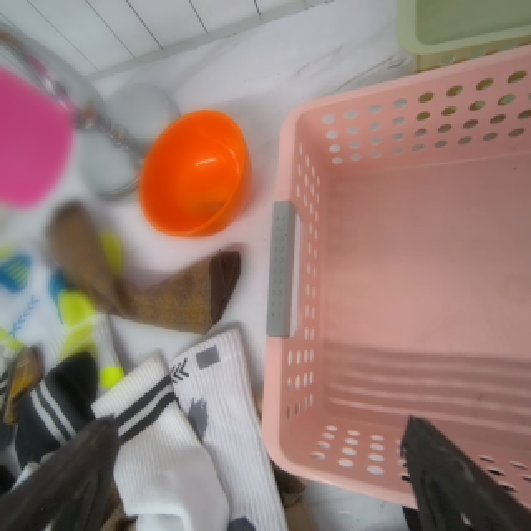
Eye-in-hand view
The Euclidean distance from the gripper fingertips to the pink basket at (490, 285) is 195mm.
